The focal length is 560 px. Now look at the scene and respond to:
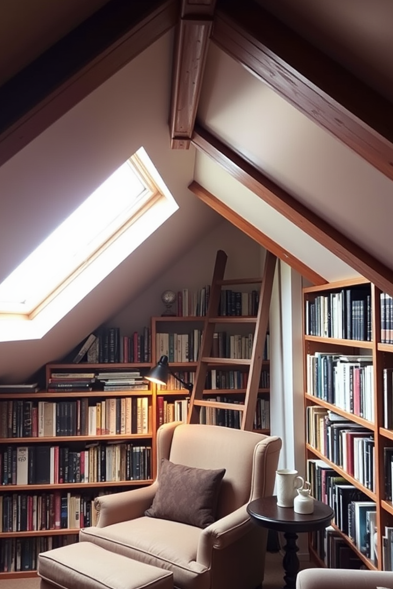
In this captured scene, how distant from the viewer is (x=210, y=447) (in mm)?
3396

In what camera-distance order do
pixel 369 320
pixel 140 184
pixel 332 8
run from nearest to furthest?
1. pixel 332 8
2. pixel 369 320
3. pixel 140 184

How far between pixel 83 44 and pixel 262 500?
7.90 feet

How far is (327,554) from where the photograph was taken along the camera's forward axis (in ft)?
10.5

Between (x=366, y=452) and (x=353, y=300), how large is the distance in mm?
757

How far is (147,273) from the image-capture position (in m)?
4.01

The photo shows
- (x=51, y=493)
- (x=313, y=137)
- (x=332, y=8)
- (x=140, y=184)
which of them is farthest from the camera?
(x=51, y=493)

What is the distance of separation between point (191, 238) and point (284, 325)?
94 centimetres

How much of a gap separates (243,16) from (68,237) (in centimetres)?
208

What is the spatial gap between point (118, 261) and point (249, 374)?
116cm

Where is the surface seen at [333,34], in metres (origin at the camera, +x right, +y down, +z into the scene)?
(0.31, -0.58, 1.30)

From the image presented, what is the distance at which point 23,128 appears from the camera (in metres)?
1.35

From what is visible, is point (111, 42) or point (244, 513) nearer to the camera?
point (111, 42)

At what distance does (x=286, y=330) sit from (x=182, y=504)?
1.35 meters

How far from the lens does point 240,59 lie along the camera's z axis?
158 centimetres

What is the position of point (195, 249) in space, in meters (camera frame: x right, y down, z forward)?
(-0.01, -0.35, 4.45)

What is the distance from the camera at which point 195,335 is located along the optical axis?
13.7 ft

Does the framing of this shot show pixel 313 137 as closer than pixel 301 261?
Yes

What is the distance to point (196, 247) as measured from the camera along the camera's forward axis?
175 inches

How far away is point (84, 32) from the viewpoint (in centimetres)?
136

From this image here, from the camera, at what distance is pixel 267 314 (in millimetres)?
3780

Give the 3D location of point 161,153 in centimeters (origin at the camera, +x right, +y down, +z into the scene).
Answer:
(-16, -65, 261)

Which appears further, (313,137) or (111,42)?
(313,137)
